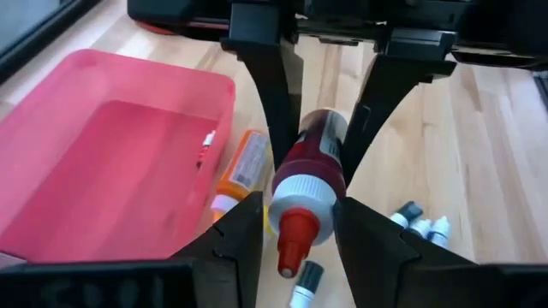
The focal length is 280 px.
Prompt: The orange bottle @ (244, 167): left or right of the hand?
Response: left

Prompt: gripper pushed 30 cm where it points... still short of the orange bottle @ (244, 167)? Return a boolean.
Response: false

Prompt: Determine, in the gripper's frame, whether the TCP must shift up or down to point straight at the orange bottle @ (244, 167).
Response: down

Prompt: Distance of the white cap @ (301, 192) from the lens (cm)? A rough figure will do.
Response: 10 cm

